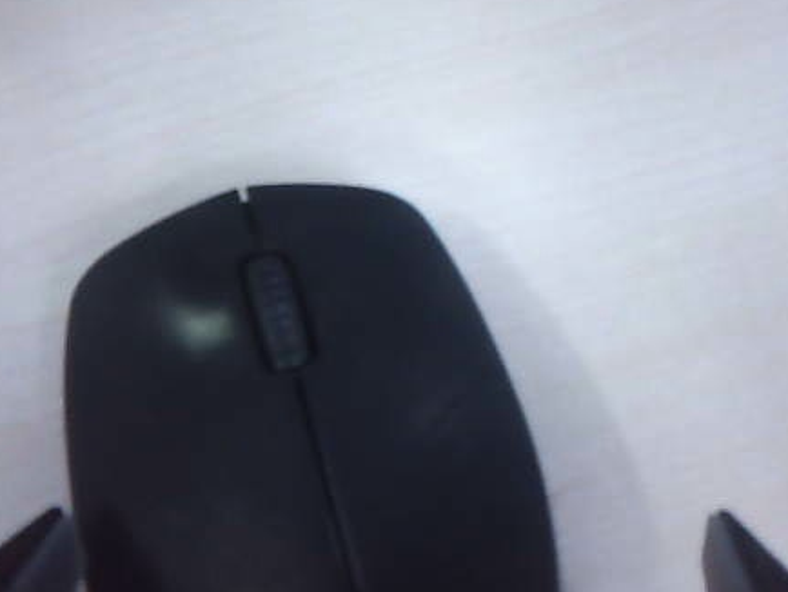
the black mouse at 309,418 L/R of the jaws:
left
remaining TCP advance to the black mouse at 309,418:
17 mm
